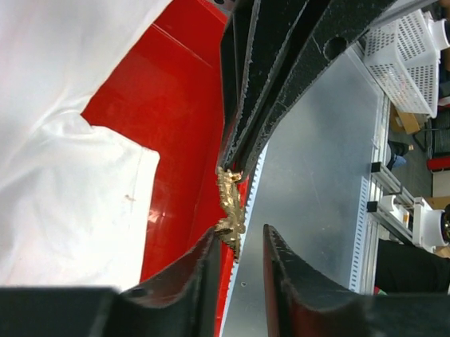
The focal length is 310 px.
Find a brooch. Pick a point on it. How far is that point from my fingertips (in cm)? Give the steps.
Where the fingertips would meet: pixel (240, 230), depth ≈ 14.9 cm
Brooch: pixel (230, 208), depth ≈ 14.1 cm
Forward = object depth − fingertip depth = 14.1 − 14.9 = -0.8 cm
Right of the fingertips ≈ -0.5 cm
Down from the fingertips ≈ -1.1 cm
Total distance = √(forward² + right² + down²) = √((-0.8)² + (-0.5)² + (-1.1)²) = 1.4 cm
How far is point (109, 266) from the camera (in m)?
0.337
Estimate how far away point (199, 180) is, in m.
0.437
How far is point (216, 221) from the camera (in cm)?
39.4
